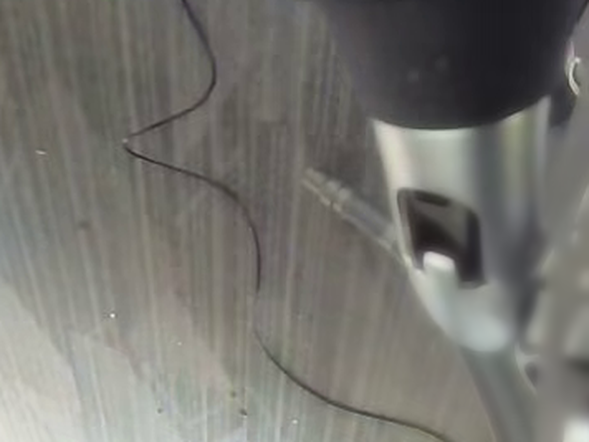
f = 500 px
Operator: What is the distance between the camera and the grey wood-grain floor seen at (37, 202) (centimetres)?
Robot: about 93.2 cm
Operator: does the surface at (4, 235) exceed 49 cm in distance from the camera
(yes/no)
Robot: yes
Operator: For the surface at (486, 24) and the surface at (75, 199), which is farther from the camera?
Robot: the surface at (75, 199)
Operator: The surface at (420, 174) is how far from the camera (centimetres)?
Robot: about 9.8 cm
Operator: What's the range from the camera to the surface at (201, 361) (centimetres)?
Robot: about 95.9 cm
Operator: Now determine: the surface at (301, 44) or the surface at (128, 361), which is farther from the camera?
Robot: the surface at (128, 361)
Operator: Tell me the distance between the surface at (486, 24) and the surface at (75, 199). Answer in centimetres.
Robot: about 90.3 cm
